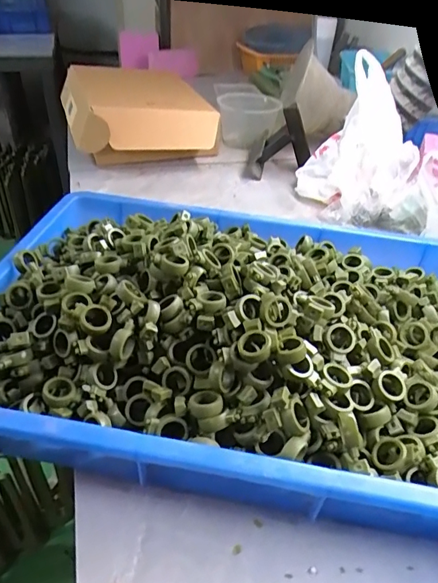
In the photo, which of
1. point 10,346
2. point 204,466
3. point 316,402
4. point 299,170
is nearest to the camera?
point 204,466

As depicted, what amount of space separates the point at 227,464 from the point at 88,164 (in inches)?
26.80

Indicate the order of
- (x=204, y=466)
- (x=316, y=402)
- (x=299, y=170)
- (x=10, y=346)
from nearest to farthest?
(x=204, y=466) → (x=316, y=402) → (x=10, y=346) → (x=299, y=170)

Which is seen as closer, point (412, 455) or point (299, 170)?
point (412, 455)

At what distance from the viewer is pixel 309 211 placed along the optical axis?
788 millimetres

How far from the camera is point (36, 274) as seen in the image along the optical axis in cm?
46.0

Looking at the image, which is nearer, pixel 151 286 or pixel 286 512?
pixel 286 512

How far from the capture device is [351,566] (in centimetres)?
33.7

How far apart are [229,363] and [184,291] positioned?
86mm

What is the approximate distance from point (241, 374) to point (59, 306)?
18.2cm

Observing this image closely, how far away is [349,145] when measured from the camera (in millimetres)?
711

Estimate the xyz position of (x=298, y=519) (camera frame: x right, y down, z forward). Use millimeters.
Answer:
(65, 186, 361)

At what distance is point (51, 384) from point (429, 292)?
412mm

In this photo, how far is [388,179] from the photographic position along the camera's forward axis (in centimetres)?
71.0

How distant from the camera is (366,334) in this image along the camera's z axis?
42.0 centimetres

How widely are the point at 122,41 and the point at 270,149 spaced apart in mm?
726

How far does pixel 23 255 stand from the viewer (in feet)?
1.606

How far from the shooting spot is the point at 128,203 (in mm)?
611

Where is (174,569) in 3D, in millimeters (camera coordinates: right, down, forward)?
(-33, 207, 330)

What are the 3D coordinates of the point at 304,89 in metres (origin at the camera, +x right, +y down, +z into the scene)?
(0.164, -0.390, 0.854)

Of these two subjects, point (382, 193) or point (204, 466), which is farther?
point (382, 193)

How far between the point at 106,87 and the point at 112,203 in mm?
341

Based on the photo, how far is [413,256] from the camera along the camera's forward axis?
58.6cm
